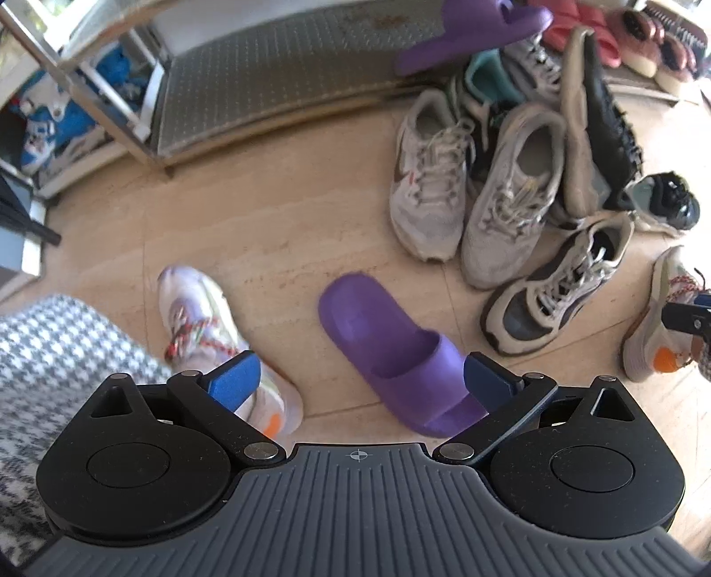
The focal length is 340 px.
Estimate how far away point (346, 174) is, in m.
0.48
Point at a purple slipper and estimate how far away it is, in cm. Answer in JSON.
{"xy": [425, 377], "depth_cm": 33.6}
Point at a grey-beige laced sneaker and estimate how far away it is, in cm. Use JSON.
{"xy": [505, 227], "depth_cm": 37.5}
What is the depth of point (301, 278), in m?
0.45
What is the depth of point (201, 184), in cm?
50.4
